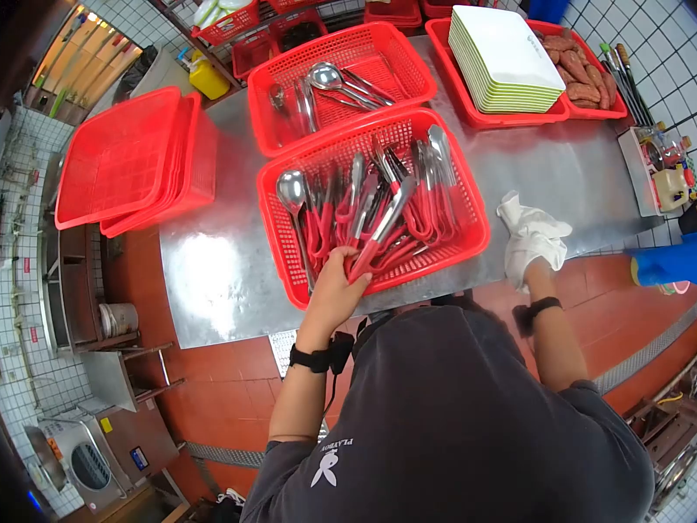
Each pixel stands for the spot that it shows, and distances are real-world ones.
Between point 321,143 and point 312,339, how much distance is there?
1.378 feet

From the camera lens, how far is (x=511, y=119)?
482mm

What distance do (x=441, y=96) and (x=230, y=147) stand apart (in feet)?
2.175

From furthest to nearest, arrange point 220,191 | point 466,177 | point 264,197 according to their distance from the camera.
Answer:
point 220,191, point 264,197, point 466,177

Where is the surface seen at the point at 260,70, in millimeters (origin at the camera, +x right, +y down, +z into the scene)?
(-260, -536, 586)

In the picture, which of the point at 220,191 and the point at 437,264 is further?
the point at 220,191

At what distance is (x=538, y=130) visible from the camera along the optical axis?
20.61 inches

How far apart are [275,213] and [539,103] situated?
2.216 ft

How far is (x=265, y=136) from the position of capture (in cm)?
57.6

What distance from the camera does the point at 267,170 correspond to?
0.562m

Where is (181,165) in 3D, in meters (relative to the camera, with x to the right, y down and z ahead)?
(-0.426, -0.242, 0.548)

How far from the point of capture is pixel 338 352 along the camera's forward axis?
413 mm

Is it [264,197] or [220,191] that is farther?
[220,191]

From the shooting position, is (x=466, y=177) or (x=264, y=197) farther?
(x=264, y=197)

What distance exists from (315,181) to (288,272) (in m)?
0.208

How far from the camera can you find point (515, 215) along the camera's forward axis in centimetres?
54.0

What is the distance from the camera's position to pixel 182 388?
176.5 centimetres

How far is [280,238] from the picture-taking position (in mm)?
555

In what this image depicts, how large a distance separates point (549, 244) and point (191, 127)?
0.955 m

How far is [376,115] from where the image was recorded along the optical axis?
1.769 feet

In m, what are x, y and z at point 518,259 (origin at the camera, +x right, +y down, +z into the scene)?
(0.376, -0.007, 0.511)

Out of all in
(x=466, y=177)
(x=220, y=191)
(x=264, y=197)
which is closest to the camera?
(x=466, y=177)

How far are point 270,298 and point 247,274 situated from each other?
0.322ft
